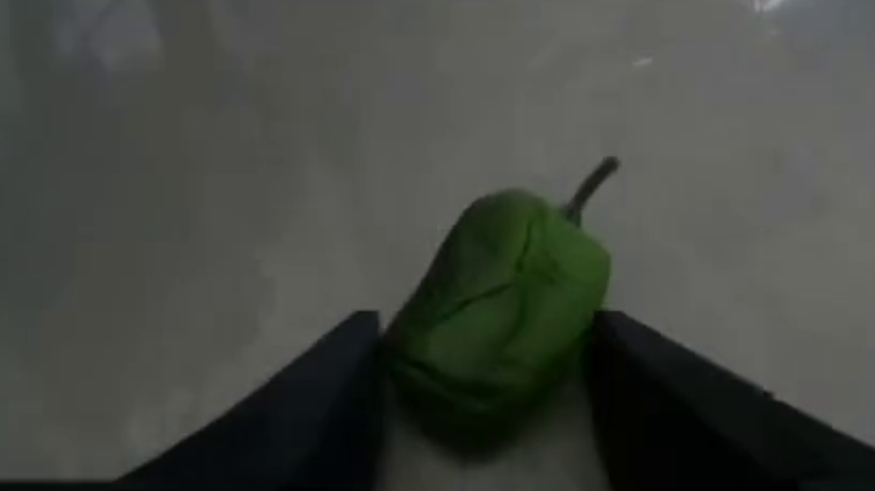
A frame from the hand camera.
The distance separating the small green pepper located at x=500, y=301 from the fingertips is 0.6 in.
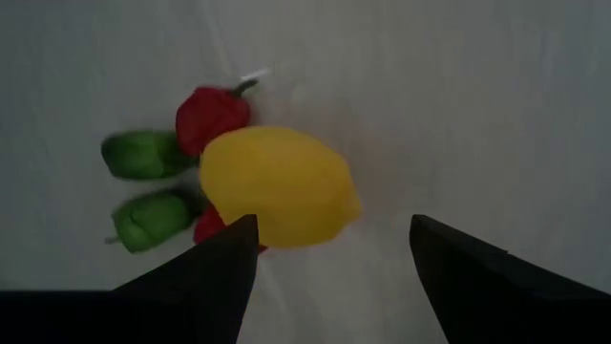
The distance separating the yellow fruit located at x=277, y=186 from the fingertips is 1.1 in.
